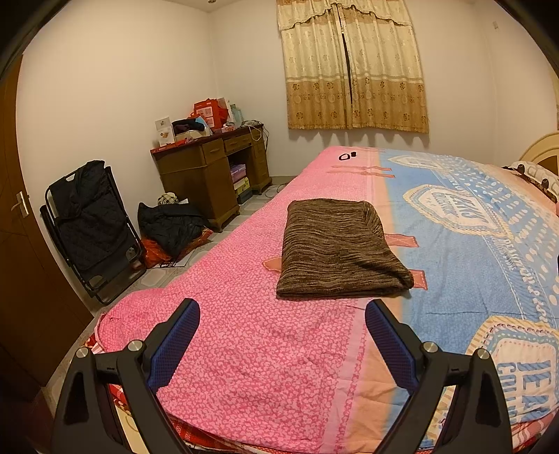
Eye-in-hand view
So how far away from us is the surface at (167, 306) in this picture?
A. 0.28 metres
B. 0.09 metres
C. 0.14 metres
D. 0.20 metres
A
Checking: how far is the surface at (305, 174) from the surface at (167, 306)?
A. 0.40 metres
B. 0.68 metres
C. 1.14 metres
B
Estimate how far the surface at (164, 205) lies from the surface at (260, 73) in the physical scene.
A. 6.43 metres
B. 1.72 metres
C. 12.44 metres
D. 3.32 metres
B
